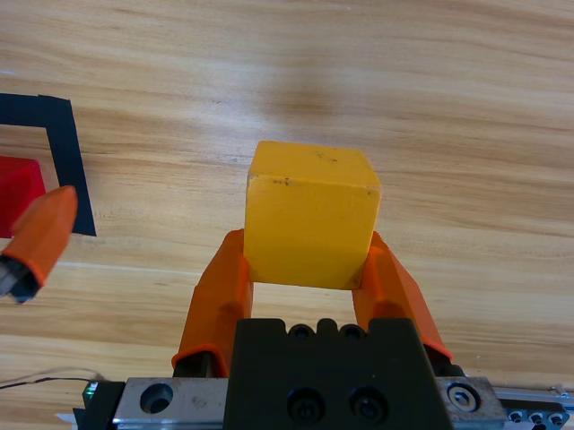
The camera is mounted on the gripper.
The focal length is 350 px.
Looking through the camera, pixel (15, 73) is about 0.21 m away.
Looking through the camera, the yellow cube seen at (309, 214) is about 0.12 m away.
Looking through the camera, pixel (137, 66) is about 0.21 m away.
Looking through the camera, pixel (102, 389) is about 0.08 m away.
